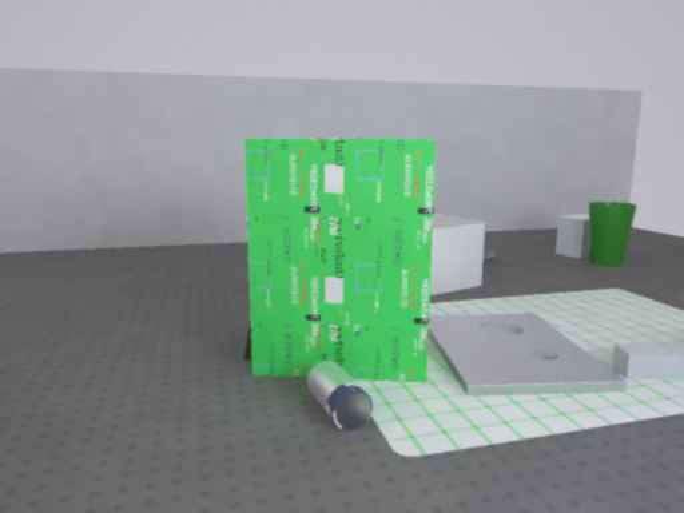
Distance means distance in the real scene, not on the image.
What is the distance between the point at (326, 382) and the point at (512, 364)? 0.19 metres
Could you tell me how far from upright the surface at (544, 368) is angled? 89 deg
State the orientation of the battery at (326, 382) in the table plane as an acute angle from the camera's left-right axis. 67 deg
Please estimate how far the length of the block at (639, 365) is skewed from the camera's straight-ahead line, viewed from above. 89 deg
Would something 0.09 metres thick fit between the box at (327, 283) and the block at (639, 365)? Yes
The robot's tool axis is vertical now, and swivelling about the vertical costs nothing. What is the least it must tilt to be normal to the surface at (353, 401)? 90 deg
